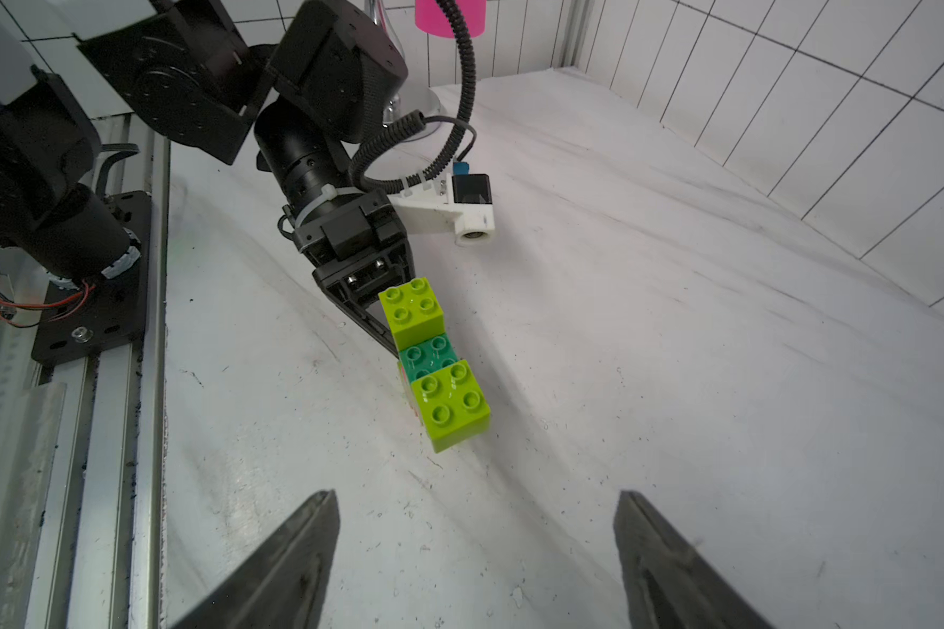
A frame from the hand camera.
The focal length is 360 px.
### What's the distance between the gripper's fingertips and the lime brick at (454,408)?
approx 8.2 centimetres

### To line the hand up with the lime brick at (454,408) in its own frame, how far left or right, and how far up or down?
left by 1.4 centimetres; down by 3.2 centimetres

